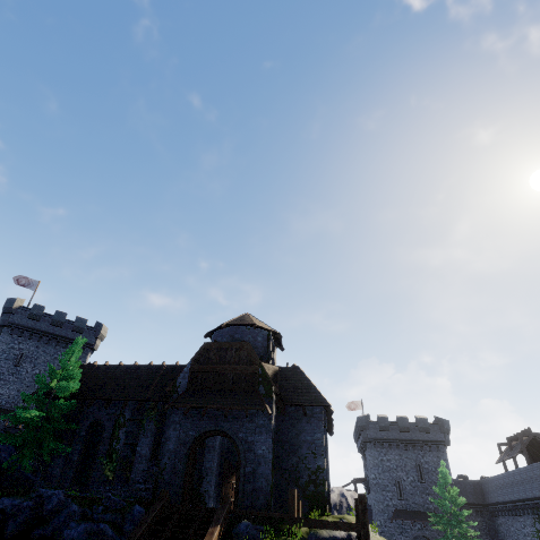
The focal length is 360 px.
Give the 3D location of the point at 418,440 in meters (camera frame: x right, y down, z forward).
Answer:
(19.44, 23.14, 50.67)

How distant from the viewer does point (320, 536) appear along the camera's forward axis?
18025mm

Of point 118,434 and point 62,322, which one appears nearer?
point 118,434

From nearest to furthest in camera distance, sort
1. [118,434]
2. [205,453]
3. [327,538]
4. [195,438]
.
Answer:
[327,538] → [195,438] → [118,434] → [205,453]

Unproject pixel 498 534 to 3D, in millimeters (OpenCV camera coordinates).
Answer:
(26921, 31873, 46370)

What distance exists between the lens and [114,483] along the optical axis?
2261cm

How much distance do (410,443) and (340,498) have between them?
27.1m

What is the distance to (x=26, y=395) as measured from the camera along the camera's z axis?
883 inches

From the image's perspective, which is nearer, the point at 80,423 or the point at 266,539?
the point at 266,539

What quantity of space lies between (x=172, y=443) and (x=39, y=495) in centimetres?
672

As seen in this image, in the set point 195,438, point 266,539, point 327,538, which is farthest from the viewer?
point 195,438

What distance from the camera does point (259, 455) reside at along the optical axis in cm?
1993

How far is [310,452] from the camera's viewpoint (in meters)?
22.5

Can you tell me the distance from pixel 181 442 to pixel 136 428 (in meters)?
5.51

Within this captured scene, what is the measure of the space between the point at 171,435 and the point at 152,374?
7.42m

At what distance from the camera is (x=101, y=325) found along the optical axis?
1781 inches

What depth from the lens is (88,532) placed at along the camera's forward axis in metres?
14.5

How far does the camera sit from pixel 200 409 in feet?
71.2

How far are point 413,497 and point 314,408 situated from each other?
112ft

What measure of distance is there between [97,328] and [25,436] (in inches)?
976

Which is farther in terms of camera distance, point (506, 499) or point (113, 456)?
point (506, 499)

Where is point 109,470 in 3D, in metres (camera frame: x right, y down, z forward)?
(-10.40, 13.02, 22.95)

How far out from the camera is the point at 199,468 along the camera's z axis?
2765 cm
